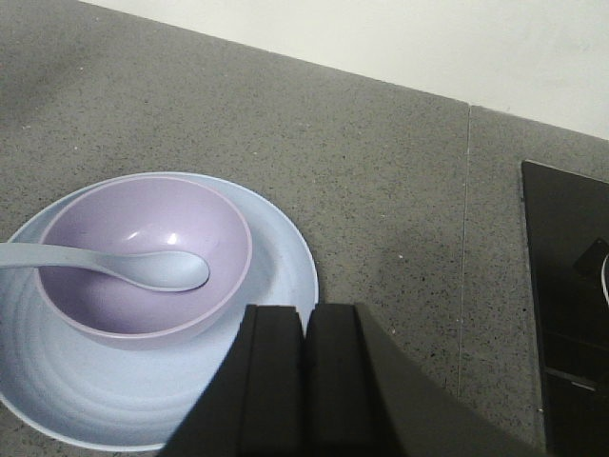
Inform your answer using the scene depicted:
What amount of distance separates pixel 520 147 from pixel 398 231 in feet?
0.740

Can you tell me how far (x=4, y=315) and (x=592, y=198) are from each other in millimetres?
534

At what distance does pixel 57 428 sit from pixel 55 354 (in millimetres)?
56

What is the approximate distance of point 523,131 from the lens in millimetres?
579

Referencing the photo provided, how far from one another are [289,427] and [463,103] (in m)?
0.596

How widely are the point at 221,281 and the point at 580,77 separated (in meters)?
0.481

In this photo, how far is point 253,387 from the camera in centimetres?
8.1

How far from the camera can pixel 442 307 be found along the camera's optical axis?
14.92 inches

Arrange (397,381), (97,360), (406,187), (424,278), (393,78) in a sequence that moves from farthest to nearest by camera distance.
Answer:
(393,78), (406,187), (424,278), (97,360), (397,381)

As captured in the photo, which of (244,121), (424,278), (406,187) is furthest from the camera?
(244,121)

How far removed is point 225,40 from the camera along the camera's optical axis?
640 mm

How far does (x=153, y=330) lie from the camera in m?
0.319

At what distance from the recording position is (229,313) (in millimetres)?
340

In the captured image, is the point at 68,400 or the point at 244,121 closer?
the point at 68,400

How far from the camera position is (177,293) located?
342mm

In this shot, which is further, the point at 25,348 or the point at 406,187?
the point at 406,187

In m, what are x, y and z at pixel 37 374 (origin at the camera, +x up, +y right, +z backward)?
(-0.099, -0.163, -0.289)

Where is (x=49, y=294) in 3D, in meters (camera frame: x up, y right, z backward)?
(-0.048, -0.148, -0.274)

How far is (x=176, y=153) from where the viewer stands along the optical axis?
1.527 feet

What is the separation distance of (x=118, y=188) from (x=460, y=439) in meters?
0.320

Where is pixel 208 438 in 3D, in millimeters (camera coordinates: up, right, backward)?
(-32, -14, -68)

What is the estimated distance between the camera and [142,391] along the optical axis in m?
0.294

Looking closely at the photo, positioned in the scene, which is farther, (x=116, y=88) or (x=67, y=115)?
(x=116, y=88)
